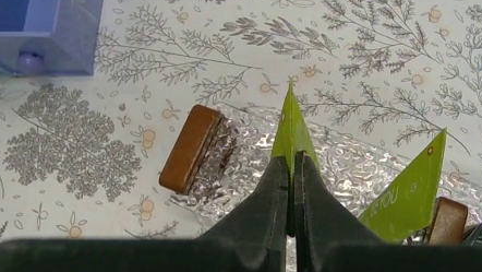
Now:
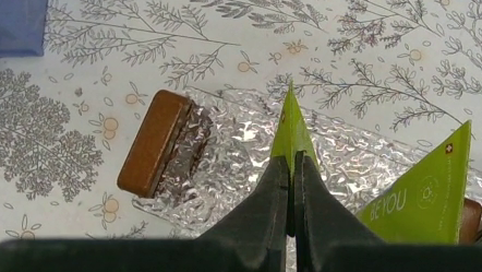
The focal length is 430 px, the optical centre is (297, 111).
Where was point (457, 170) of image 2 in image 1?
[435, 167]
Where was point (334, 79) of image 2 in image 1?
[344, 99]
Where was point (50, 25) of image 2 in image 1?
[100, 49]
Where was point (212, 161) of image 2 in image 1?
[236, 168]
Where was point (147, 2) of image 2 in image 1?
[183, 31]
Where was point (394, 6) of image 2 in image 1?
[398, 36]
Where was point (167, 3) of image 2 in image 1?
[200, 32]
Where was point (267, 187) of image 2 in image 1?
on the gripper
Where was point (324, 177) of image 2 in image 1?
[333, 181]
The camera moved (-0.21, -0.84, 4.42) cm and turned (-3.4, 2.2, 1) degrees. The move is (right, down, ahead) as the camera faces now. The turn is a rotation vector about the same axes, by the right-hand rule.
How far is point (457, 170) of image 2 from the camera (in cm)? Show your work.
In image 1: (435, 167)
Lens distortion: small
Corrected for the turn = (435, 167) rotated by (3.4, -2.2, -1) degrees = (417, 139)
Shift in x = 417 - 457 = -40 px
Pixels from centre = 417 - 297 = 120 px
Depth = (focal length * move right - pixels from centre * move ahead) / shift = (430 * (-0.21) - 120 * 4.42) / (-40) = (-90.3 - 530.4) / (-40) = -620.7 / (-40) = 15.5 cm
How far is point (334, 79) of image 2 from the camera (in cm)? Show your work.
In image 1: (344, 99)
Lens distortion: small
Corrected for the turn = (344, 99) rotated by (3.4, -2.2, -1) degrees = (327, 73)
Shift in x = 327 - 334 = -7 px, too small to triangulate
Depth ~ 33.1 cm
